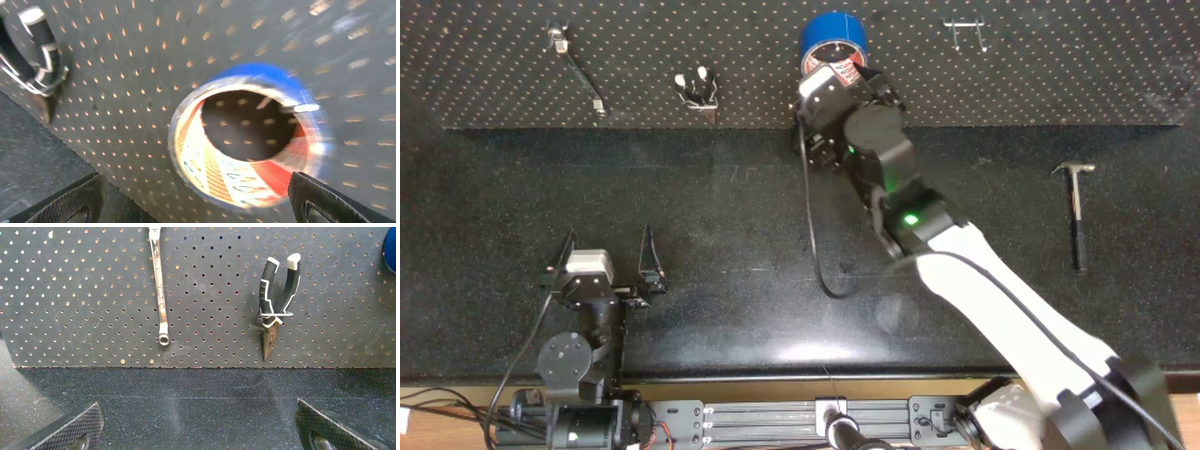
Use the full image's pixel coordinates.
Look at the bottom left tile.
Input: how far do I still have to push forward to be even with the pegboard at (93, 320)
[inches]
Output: Roughly 9.2 in ahead of the tips.
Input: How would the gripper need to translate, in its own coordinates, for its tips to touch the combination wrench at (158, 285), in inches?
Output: 2.7 in left, 0.4 in up and 9.3 in forward, gripper frame.
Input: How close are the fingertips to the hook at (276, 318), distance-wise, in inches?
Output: approx 9.5 in
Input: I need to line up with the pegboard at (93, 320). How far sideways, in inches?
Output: About 7.3 in left, I think.
